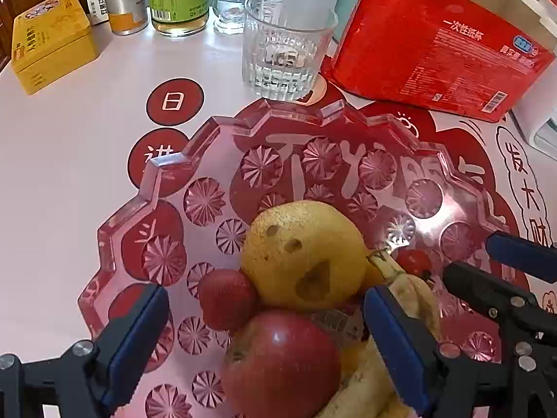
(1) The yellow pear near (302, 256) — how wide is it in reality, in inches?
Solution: Best guess: 2.6 in.
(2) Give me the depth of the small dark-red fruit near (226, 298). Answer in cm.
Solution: About 15.1 cm.
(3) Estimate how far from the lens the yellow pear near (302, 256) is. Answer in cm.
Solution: Roughly 14.8 cm from the viewpoint.
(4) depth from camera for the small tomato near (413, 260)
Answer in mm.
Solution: Close to 185 mm.
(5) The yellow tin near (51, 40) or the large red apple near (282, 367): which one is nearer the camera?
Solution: the large red apple
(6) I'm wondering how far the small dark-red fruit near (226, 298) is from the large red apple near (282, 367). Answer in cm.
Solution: It's about 4.8 cm.
